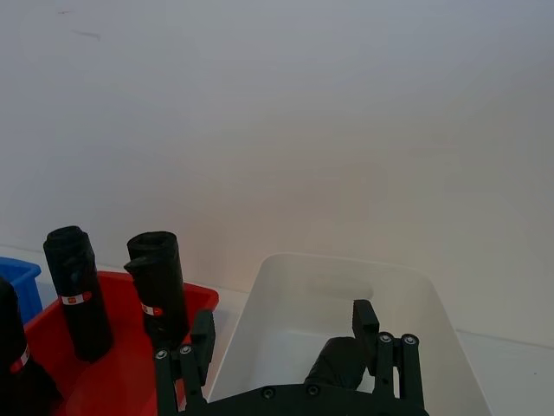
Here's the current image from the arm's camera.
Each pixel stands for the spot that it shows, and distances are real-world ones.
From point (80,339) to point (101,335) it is 0.9 inches.
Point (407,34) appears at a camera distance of 13.5 inches.
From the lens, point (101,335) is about 15.6 inches away.
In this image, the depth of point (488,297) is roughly 17.1 inches.
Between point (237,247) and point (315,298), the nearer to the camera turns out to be point (315,298).
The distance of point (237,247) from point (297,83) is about 9.5 inches.
